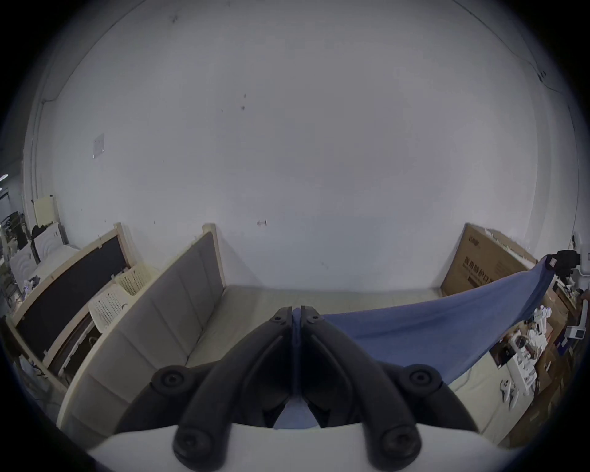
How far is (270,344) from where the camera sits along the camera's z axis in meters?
0.072

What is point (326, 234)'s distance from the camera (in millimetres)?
846

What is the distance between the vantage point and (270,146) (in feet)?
2.252

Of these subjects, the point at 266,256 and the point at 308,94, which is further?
the point at 266,256

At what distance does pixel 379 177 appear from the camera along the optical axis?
0.710 metres

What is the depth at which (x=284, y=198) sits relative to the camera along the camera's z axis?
78.4 centimetres

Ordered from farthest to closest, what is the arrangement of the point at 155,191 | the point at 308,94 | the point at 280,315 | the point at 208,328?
1. the point at 155,191
2. the point at 208,328
3. the point at 308,94
4. the point at 280,315

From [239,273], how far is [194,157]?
26.62 inches

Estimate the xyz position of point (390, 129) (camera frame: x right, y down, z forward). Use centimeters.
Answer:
(42.6, -48.1, 61.0)

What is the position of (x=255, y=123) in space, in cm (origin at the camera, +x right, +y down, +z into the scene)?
(-17.4, -49.2, 64.4)

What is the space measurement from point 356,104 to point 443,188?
624mm

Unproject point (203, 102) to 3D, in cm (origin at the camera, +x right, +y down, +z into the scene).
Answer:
(-43.5, -63.9, 59.1)

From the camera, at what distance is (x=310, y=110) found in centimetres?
61.1

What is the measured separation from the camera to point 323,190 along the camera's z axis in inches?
29.84

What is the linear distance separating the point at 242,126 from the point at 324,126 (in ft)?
1.169

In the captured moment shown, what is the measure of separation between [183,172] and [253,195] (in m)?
0.404

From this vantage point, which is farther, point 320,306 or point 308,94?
point 320,306

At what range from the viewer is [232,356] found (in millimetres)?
60

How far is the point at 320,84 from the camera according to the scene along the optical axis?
1.818ft

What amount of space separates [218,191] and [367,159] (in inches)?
27.87

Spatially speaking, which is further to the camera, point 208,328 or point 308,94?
point 208,328

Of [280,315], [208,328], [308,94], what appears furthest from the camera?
[208,328]

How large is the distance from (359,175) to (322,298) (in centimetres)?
66.1
